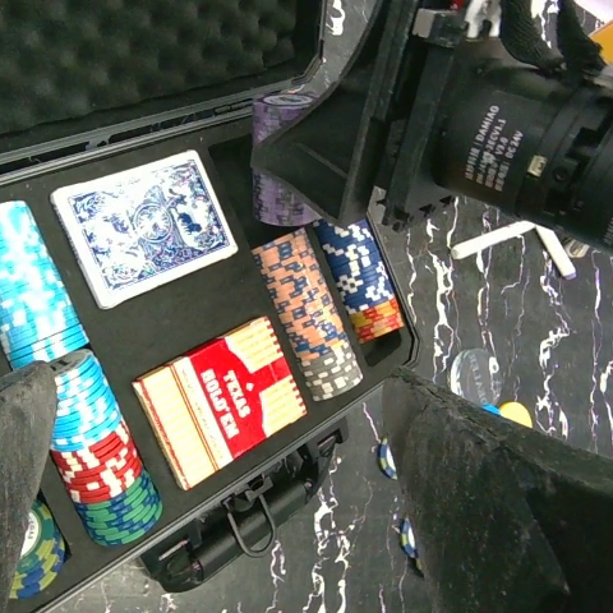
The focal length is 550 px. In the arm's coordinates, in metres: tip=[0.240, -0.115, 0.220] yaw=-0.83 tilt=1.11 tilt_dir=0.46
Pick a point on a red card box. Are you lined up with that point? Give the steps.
Red card box: at (224, 399)
Spot straight below the gripper: (84, 387)
Offset right in the image ≈ 0.081 m
Offset up in the image ≈ -0.005 m
Image right, in the arm's axes = (cos(yaw), sin(yaw)) = (cos(-0.83), sin(-0.83)) = (0.675, -0.738)
Image up, in the arm's axes = (-sin(yaw), cos(yaw)) = (0.738, 0.675)
Move = offset right · image right + offset up · image up = 0.081 · (0.675, -0.738) + (-0.005) · (0.738, 0.675) = (0.051, -0.063) m
New position = tip + move = (0.240, -0.115) + (0.051, -0.063) = (0.291, -0.178) m
Length of the move = √(0.051² + (-0.063)²) = 0.081 m
Lined up (within 0.02 m)? 0.081 ≥ 0.02, so no
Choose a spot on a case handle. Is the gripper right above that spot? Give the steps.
Case handle: at (243, 544)
Spot straight below the gripper: (84, 387)
Offset right in the image ≈ 0.115 m
Offset up in the image ≈ -0.095 m
Image right, in the arm's axes = (cos(yaw), sin(yaw)) = (cos(-0.83), sin(-0.83)) = (0.675, -0.738)
Image up, in the arm's axes = (-sin(yaw), cos(yaw)) = (0.738, 0.675)
Move = offset right · image right + offset up · image up = 0.115 · (0.675, -0.738) + (-0.095) · (0.738, 0.675) = (0.008, -0.149) m
New position = tip + move = (0.240, -0.115) + (0.008, -0.149) = (0.248, -0.264) m
Length of the move = √(0.008² + (-0.149)²) = 0.149 m
Lined up (within 0.02 m)? 0.149 ≥ 0.02, so no
